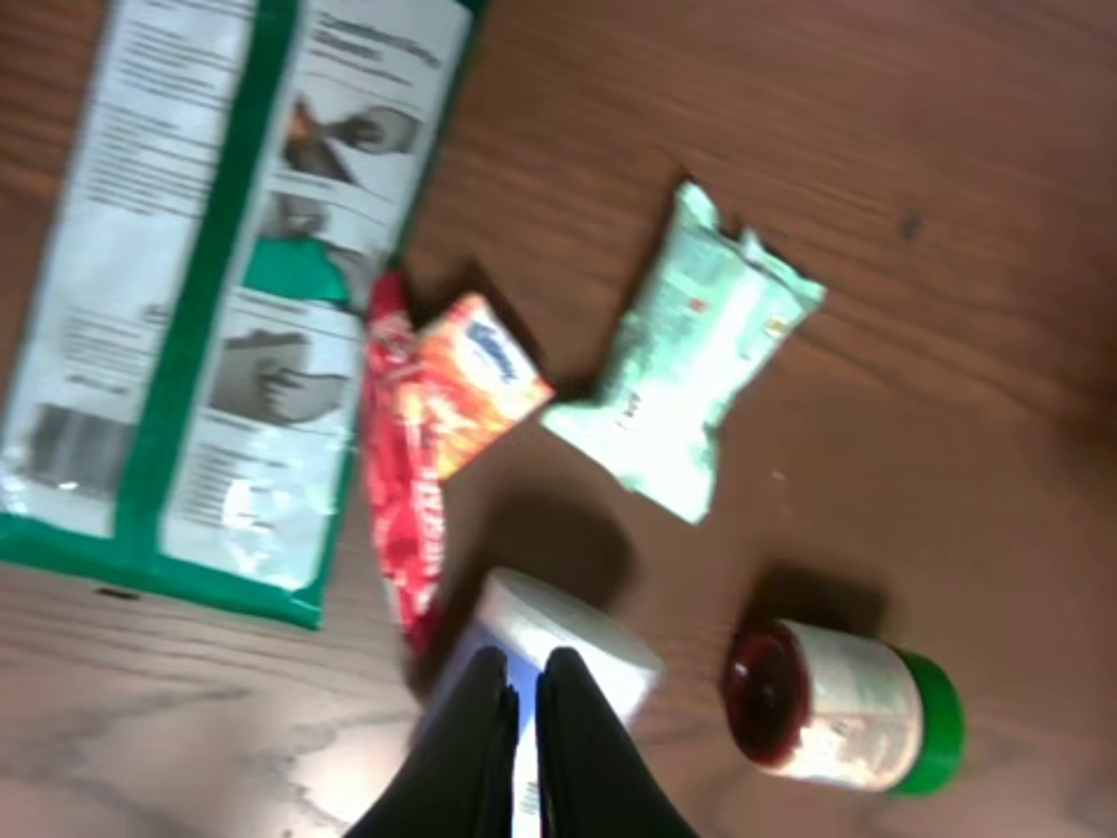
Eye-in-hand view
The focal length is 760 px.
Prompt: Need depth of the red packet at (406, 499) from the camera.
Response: The red packet at (406, 499) sits about 30.1 cm away.

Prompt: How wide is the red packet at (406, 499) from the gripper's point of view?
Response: Something like 2.6 cm.

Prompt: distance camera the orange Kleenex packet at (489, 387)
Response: 30.7 cm from the camera.

